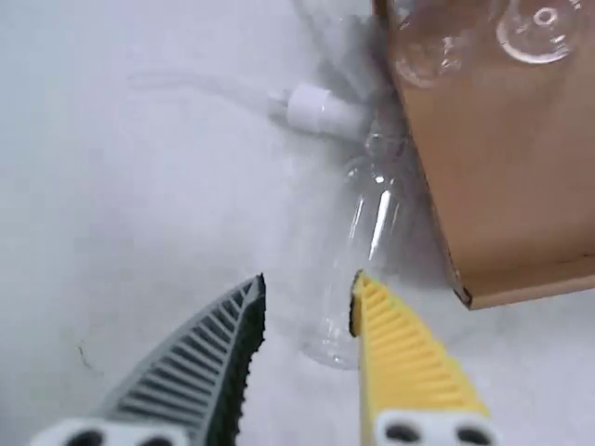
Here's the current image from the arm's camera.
which is nearer, point 506,415 or point 152,93
Answer:
point 506,415
Tell me the distance from the viewpoint to point 243,114. In cm, please. A rough figure will do. Leave out the unit.
Answer:
23
Depth to point 555,164, please. In cm, please. A rough figure will do. Leave out the unit.
Answer:
20
How far is point 550,182 from me, looking through this camera in cm? A rough figure will do. Leave out the unit.
Answer:
20
